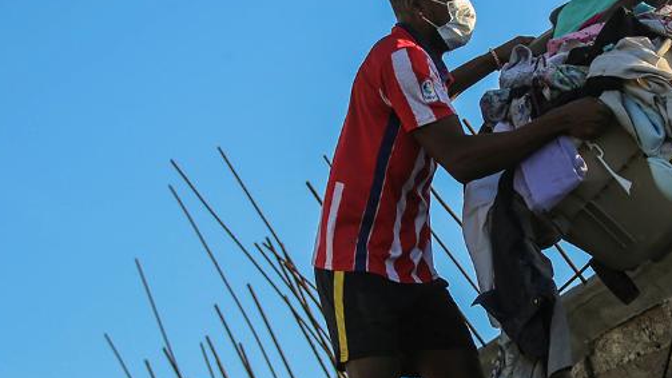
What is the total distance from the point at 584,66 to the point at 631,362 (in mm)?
825

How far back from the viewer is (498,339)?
4.09 meters

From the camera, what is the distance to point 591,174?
3721 millimetres

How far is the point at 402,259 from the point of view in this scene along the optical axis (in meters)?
3.76

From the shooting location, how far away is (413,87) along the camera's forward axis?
3771 mm

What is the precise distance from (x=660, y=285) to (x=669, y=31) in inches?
26.3

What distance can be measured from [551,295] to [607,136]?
41 centimetres

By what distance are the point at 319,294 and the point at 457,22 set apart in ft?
2.80

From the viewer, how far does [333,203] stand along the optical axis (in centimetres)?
381

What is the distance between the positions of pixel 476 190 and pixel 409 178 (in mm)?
216

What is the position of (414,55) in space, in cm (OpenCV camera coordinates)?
(20, -34, 383)

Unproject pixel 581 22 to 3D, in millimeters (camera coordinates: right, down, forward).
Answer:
(675, -458, 4169)

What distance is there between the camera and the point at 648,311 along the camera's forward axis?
13.3 feet

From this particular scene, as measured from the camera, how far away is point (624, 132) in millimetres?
3703

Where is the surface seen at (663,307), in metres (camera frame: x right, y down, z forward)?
(0.87, 0.32, 4.02)

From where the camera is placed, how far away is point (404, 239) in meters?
3.79

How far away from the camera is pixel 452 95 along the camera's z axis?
4339mm

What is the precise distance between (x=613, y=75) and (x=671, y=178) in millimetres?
294
